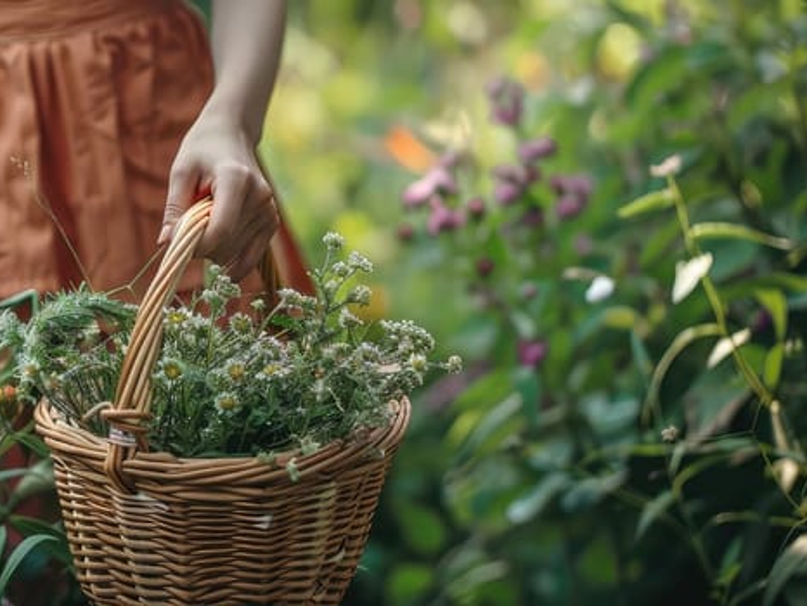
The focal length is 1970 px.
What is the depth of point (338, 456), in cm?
131.3
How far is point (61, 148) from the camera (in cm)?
163.6
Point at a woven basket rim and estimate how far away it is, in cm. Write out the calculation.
Pixel: (213, 468)
Opposite edges: (51, 447), (393, 451)
Span in the image = √((393 - 51)² + (451 - 447)²) = 342 px
True span ≈ 23.0 cm
Distance = focal length · true span / span in the image = 1970 · 23.0 / 342 = 132.5 cm
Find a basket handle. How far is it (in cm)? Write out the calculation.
Pixel: (153, 343)
Opposite edges: (108, 475), (208, 198)
Span in the image = √((208 - 108)² + (475 - 198)²) = 294 px
True span ≈ 19.4 cm
Distance = focal length · true span / span in the image = 1970 · 19.4 / 294 = 130.0 cm
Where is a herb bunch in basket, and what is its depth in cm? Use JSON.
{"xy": [217, 362], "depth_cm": 137.5}
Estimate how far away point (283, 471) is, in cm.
128.5
